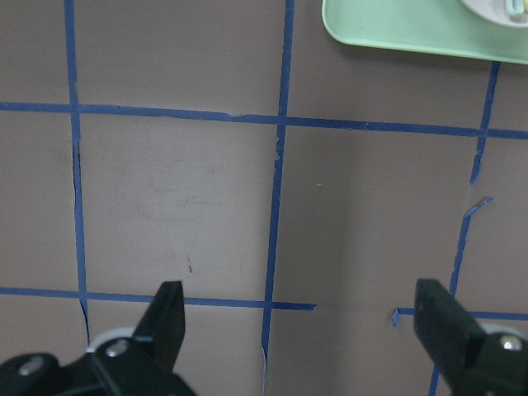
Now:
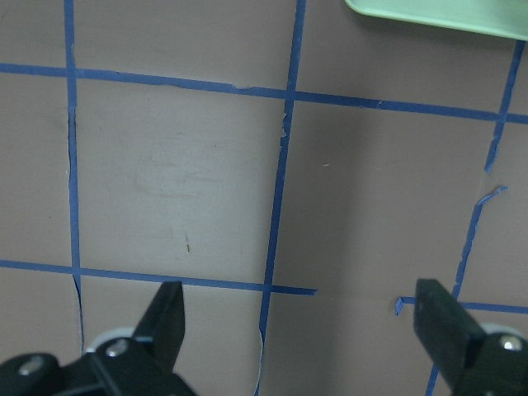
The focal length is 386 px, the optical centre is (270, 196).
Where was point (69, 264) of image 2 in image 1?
[76, 289]
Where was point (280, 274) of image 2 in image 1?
[280, 290]
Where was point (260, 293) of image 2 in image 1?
[261, 310]
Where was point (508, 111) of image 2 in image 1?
[489, 127]
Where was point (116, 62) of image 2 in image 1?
[117, 96]
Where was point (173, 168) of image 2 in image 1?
[173, 194]
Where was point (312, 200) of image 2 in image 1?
[307, 218]
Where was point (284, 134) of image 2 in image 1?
[277, 157]
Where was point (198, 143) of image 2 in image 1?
[196, 169]
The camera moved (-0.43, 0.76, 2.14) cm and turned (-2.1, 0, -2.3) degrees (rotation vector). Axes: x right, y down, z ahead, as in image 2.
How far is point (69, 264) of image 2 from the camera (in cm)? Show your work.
In image 1: (76, 289)
Lens distortion: small
With the camera's turn undone = (76, 289) rotated by (2.1, 0, 2.3) degrees = (74, 266)
Disparity in x = 74 - 69 = 5 px, too small to triangulate
Depth by eye: about 47.5 cm
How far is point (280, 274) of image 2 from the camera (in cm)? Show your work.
In image 1: (280, 290)
Lens distortion: small
With the camera's turn undone = (280, 290) rotated by (2.1, 0, 2.3) degrees = (276, 275)
Disparity in x = 276 - 280 = -4 px, too small to triangulate
Depth by eye: about 48.0 cm
